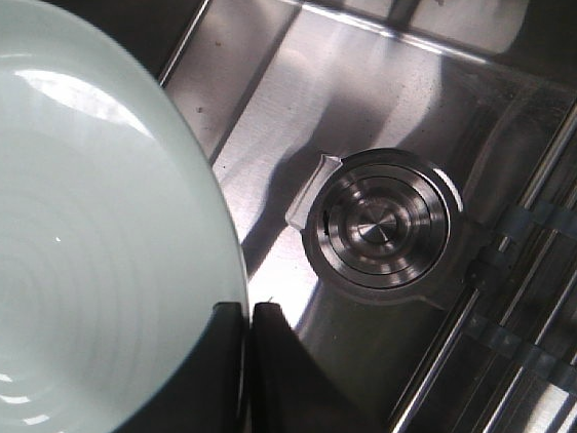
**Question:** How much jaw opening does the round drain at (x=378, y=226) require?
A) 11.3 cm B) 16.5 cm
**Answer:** A) 11.3 cm

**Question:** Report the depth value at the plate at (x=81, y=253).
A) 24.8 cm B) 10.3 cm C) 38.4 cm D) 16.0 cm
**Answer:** D) 16.0 cm

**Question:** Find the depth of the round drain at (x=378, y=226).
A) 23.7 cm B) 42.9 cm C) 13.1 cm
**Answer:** B) 42.9 cm

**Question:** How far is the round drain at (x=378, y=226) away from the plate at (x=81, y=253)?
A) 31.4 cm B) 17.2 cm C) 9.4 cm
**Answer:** A) 31.4 cm

